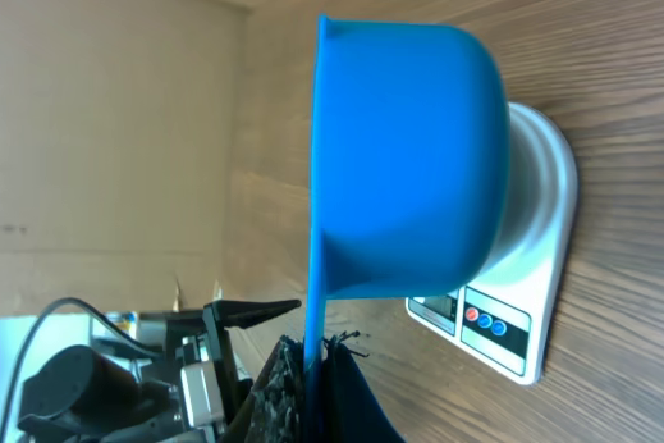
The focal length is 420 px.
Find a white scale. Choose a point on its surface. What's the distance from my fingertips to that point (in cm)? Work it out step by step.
Where the fingertips would meet: at (321, 363), depth ~ 9.5 cm
White scale: at (493, 315), depth ~ 34.6 cm
Forward = object depth - fingertip depth = 34.6 - 9.5 = 25.1 cm
Right of the fingertips ~ 14.3 cm
Down from the fingertips ~ 5.3 cm
Total distance = sqrt(forward**2 + right**2 + down**2) = sqrt(25.1**2 + 14.3**2 + 5.3**2) = 29.4 cm
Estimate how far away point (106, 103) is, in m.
0.898
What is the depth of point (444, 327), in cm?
39.8
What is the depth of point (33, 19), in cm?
79.6
